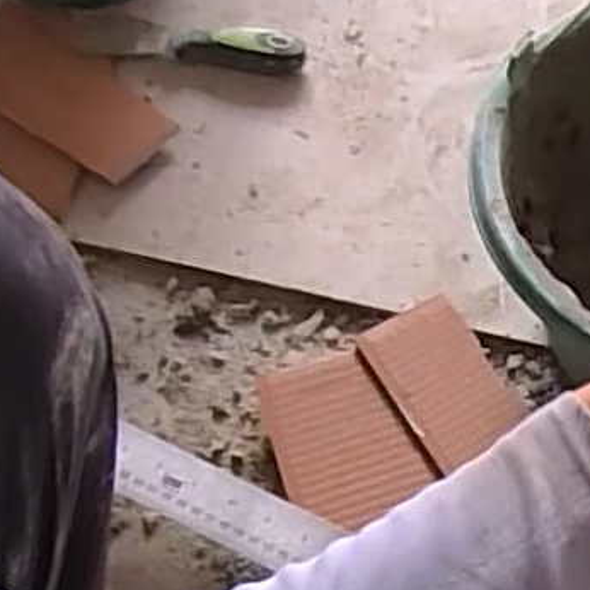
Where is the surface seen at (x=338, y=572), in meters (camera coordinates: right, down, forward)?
(0.014, 0.086, 0.325)

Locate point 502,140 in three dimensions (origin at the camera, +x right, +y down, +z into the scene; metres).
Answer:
(0.114, -0.085, 0.557)

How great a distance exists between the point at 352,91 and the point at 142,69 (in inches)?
6.46

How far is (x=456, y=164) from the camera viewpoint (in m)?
0.76

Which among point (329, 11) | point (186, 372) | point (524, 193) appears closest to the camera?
point (524, 193)

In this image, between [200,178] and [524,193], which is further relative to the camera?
[200,178]

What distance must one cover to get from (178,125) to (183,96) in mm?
35

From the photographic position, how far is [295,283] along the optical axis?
0.72 meters

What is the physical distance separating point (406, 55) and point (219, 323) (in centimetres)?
26.8

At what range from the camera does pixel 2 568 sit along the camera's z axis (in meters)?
0.31

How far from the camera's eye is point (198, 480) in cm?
64.3

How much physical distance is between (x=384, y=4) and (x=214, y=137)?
0.19 meters

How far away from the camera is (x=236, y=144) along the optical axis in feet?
2.57

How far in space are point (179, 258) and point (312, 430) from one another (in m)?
0.16

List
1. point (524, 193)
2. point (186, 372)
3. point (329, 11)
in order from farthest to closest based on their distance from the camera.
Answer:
1. point (329, 11)
2. point (186, 372)
3. point (524, 193)

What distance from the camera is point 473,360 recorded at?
2.199 feet

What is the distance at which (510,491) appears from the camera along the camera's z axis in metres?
0.32

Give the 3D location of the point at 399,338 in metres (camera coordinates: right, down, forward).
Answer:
(0.070, 0.029, 0.682)

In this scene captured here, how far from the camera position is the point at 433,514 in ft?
1.06

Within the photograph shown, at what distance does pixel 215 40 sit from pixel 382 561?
569 millimetres

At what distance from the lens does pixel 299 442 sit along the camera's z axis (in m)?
0.67

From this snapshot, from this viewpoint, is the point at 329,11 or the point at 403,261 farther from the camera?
the point at 329,11
